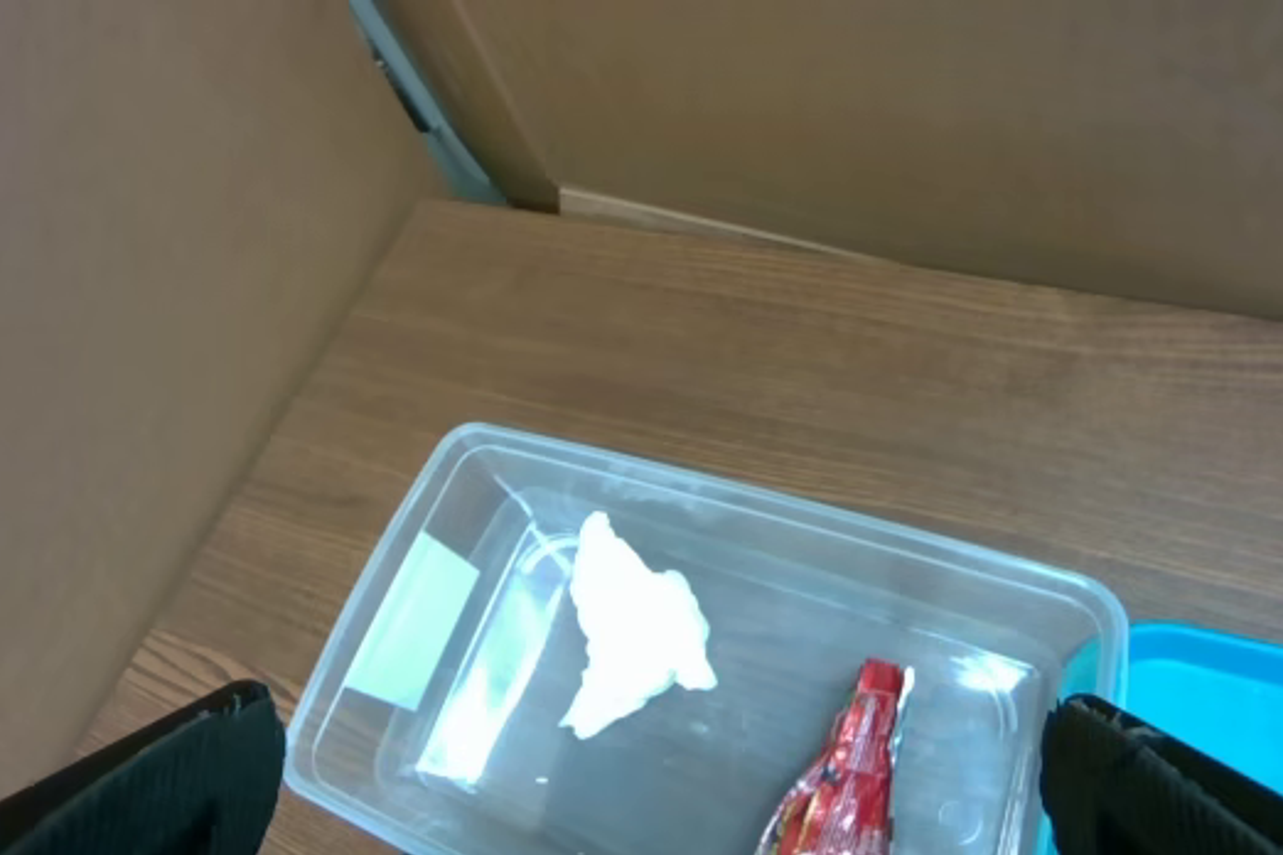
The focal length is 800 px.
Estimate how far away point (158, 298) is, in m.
0.49
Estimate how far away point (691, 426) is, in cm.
50.3
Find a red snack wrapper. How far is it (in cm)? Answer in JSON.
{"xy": [824, 846], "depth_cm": 34.4}
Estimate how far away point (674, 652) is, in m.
0.39
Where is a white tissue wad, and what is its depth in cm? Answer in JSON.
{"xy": [640, 615], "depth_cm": 39.3}
